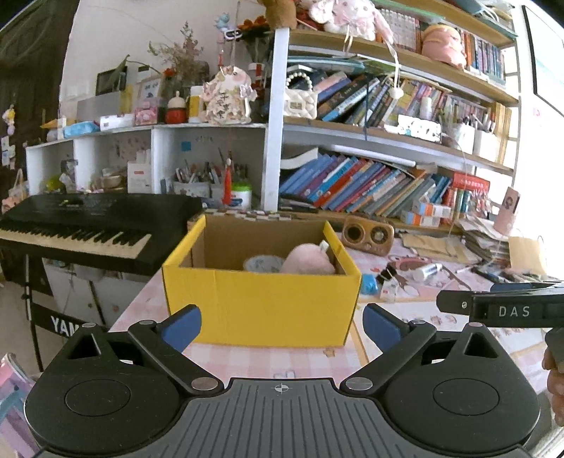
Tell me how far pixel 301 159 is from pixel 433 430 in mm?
784

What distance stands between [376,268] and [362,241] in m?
0.095

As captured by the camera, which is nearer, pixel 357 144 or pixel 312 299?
pixel 312 299

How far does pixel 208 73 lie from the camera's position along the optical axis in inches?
31.11

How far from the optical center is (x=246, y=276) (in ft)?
0.950

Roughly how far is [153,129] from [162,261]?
0.494 metres

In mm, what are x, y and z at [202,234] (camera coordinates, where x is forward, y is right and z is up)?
(469, -147, 16)

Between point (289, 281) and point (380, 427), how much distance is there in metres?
0.251

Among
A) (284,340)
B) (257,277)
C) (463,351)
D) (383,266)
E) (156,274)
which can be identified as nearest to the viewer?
(463,351)

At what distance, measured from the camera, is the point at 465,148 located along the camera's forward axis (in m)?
0.683

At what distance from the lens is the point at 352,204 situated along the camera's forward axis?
85.8 centimetres

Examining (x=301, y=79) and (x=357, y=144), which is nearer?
(x=301, y=79)

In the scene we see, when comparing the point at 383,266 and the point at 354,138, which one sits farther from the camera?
the point at 354,138

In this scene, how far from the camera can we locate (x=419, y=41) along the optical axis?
0.624m

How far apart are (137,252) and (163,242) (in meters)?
0.074

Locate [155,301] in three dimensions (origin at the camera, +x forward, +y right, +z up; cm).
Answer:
(39.8, -21.4, -9.7)

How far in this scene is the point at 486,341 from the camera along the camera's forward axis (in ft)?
0.219

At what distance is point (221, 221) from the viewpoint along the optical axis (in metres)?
0.479

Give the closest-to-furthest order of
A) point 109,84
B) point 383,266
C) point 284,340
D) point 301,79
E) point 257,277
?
point 257,277 < point 284,340 < point 383,266 < point 301,79 < point 109,84

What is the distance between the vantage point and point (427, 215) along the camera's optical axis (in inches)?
31.65

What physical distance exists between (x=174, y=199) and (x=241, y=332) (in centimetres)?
57.9

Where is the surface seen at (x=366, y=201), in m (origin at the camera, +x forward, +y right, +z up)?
(0.853, 0.283, 0.142)

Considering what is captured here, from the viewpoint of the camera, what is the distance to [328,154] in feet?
2.647
